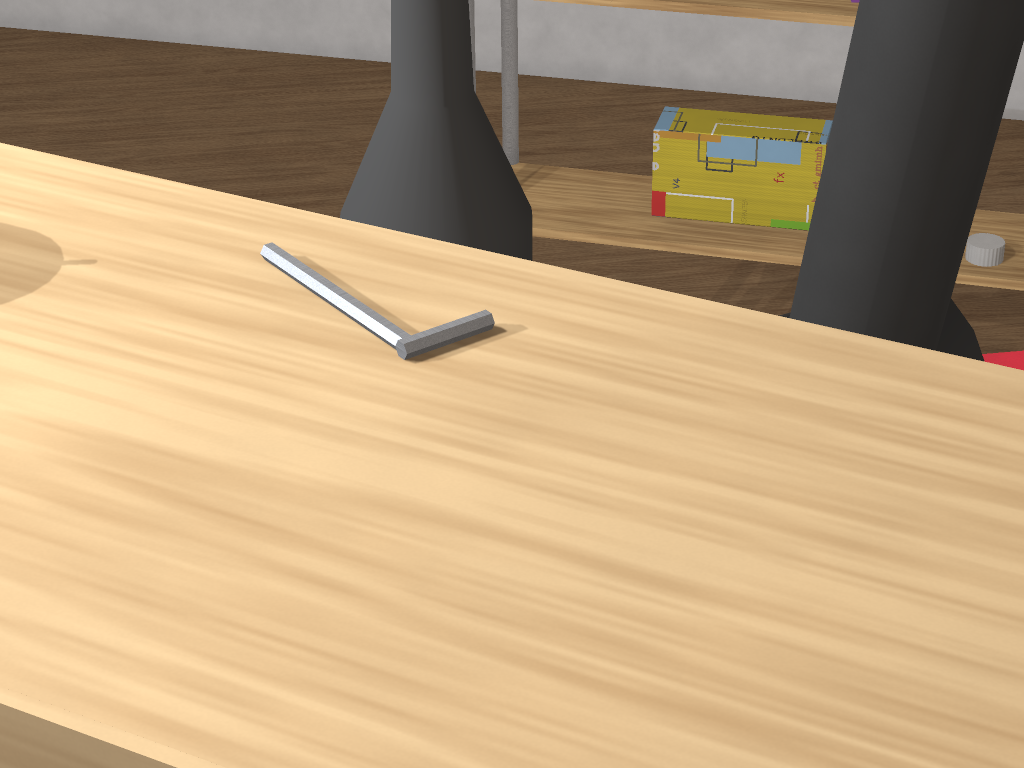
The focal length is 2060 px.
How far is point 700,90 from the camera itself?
3.675 metres

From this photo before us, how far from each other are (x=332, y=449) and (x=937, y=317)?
0.412m

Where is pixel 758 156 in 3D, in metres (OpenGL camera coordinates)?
(0.238, 0.220, -1.988)

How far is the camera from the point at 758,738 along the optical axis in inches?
14.64

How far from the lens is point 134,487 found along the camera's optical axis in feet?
1.469

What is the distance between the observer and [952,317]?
85.1cm

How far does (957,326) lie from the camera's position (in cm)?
84.9

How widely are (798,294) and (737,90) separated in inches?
113.46

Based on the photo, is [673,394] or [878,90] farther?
[878,90]

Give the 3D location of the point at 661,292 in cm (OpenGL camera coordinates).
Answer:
(3.8, 2.3, -52.6)

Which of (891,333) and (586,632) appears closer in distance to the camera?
(586,632)

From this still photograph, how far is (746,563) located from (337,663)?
0.087 metres

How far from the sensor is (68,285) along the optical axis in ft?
1.749

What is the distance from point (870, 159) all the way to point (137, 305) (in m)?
0.336

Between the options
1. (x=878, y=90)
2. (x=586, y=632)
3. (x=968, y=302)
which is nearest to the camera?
(x=586, y=632)

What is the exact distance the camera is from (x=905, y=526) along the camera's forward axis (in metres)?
0.431

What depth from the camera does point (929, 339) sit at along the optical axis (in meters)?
0.819
